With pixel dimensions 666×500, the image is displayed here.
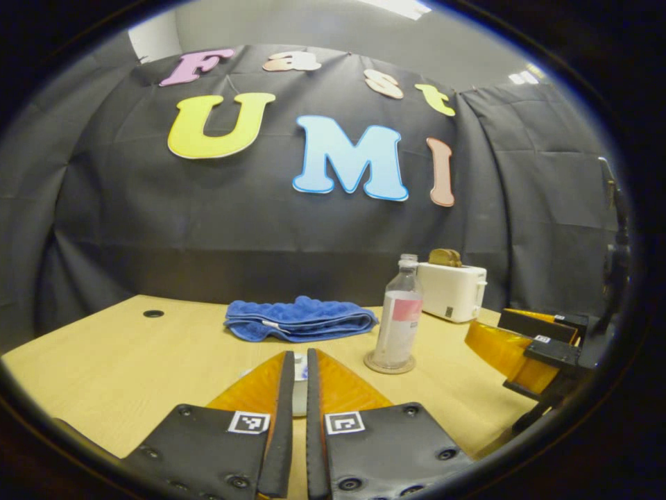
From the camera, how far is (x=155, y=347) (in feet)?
0.870

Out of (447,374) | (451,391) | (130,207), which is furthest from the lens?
(130,207)

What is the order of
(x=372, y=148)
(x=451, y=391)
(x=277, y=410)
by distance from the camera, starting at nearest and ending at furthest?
(x=277, y=410) → (x=451, y=391) → (x=372, y=148)

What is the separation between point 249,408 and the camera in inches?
2.53

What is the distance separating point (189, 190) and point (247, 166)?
0.195 metres

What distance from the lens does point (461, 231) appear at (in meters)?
0.774

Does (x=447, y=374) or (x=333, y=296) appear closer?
(x=447, y=374)

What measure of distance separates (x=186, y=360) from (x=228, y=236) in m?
0.400

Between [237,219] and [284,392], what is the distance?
0.579 meters

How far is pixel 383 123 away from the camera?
70.1 centimetres

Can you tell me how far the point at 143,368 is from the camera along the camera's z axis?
192 mm

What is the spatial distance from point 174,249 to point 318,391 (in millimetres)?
632

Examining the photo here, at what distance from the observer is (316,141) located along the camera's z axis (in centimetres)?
63.4

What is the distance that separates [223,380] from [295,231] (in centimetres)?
47.2

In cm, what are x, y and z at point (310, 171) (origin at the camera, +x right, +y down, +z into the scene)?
(-6.2, -26.7, 62.9)

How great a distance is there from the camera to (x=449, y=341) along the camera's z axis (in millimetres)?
412

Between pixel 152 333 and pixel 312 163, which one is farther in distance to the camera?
pixel 312 163

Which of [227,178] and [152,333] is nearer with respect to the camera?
[152,333]

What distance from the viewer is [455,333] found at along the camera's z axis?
1.489 ft

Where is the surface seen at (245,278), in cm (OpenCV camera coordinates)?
(-24.5, 9.3, 58.9)

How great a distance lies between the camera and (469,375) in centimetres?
26.2

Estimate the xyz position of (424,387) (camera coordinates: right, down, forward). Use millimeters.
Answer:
(147, 226, 250)

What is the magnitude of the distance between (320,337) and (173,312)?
397 mm
